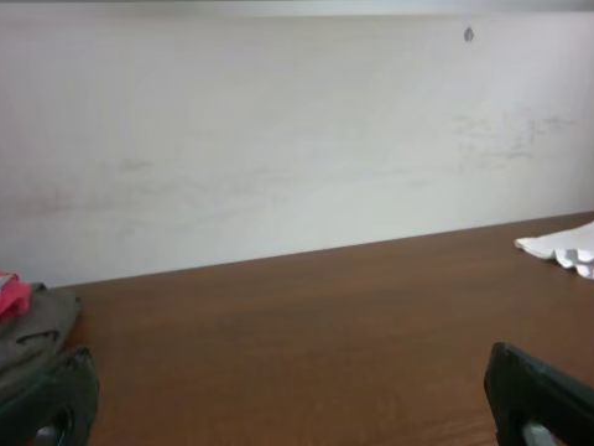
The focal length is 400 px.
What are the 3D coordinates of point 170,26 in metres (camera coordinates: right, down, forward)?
(-0.167, -0.258, 0.524)

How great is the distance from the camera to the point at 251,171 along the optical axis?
0.614 m

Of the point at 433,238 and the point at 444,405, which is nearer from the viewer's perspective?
the point at 444,405

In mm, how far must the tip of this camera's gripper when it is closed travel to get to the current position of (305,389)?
312

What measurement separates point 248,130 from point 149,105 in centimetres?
14.0

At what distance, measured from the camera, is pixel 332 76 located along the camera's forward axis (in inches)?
23.55

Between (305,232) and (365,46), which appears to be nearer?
(365,46)

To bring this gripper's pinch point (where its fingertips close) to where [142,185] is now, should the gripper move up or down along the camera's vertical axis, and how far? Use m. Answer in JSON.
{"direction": "up", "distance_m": 0.089}

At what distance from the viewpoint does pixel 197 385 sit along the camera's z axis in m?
0.389

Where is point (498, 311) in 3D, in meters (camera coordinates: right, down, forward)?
(0.246, 0.108, 0.491)

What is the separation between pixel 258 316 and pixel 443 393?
0.230 m

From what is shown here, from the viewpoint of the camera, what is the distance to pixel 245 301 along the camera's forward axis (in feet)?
1.751

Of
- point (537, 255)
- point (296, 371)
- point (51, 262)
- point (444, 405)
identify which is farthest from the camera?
point (537, 255)

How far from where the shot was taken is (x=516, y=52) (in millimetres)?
663

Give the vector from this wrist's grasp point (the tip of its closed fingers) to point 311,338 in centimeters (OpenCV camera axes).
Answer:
(1.7, 9.7, 35.8)

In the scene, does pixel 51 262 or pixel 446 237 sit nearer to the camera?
pixel 51 262

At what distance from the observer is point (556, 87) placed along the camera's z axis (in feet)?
2.311

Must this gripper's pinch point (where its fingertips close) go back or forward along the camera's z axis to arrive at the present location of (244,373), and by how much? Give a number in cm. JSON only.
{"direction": "forward", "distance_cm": 30.9}

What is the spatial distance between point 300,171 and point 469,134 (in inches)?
12.05

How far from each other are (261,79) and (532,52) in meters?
0.464

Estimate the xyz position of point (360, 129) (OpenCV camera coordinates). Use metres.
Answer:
(0.101, -0.148, 0.637)

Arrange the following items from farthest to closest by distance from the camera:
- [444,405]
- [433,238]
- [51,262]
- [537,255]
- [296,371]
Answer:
[433,238] > [537,255] > [51,262] > [296,371] > [444,405]

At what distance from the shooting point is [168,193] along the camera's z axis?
59.4cm

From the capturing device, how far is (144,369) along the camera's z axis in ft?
1.356

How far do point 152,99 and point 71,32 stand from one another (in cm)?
12.1

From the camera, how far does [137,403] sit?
0.371 m

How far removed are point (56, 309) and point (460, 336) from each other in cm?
45.0
